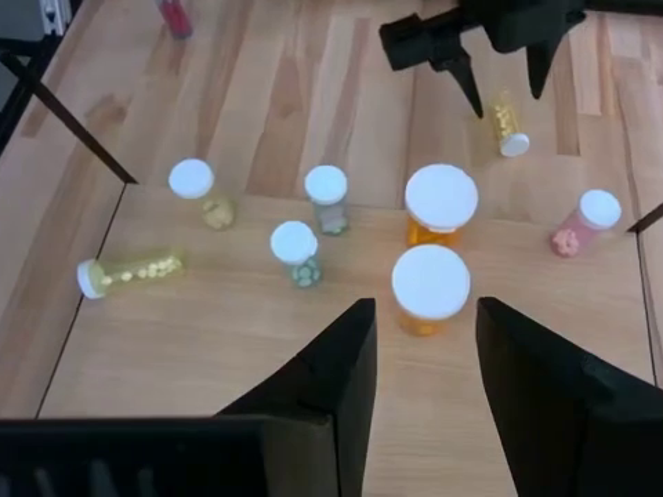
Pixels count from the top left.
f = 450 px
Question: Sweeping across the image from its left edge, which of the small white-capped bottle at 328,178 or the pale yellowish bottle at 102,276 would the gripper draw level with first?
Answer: the pale yellowish bottle

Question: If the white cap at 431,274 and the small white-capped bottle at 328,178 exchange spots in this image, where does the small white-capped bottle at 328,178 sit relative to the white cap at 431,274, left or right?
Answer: right

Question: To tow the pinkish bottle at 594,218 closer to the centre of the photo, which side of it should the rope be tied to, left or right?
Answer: left

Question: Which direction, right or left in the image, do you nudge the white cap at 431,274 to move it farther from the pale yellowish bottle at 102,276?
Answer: right

